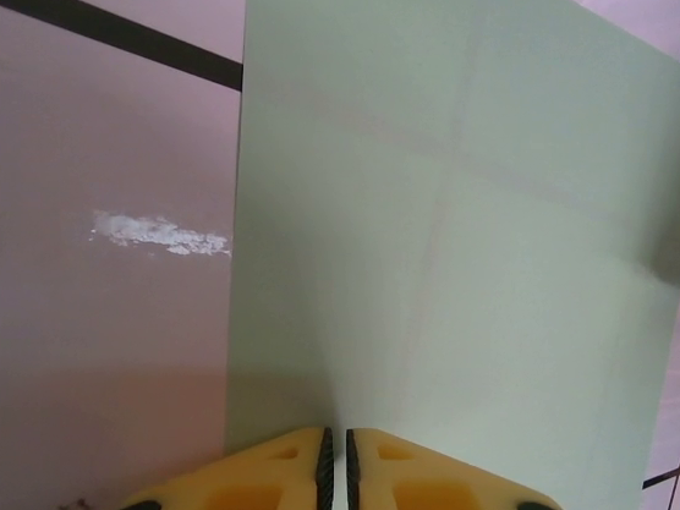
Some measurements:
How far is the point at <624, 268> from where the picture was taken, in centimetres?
15.8 centimetres
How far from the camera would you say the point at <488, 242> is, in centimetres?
11.4 centimetres
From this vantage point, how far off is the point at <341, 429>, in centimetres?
9.5 centimetres
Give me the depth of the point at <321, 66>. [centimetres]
8.1 centimetres
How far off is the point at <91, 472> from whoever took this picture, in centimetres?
6.8 centimetres
